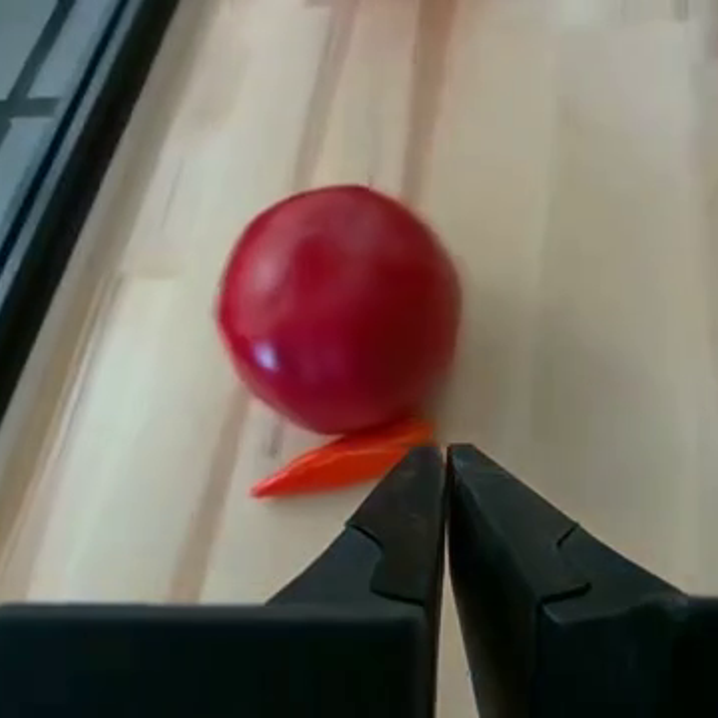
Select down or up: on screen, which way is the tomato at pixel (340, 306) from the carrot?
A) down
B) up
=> B)
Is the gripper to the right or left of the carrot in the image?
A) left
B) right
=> B)
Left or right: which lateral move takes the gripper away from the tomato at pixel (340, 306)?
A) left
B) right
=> B)
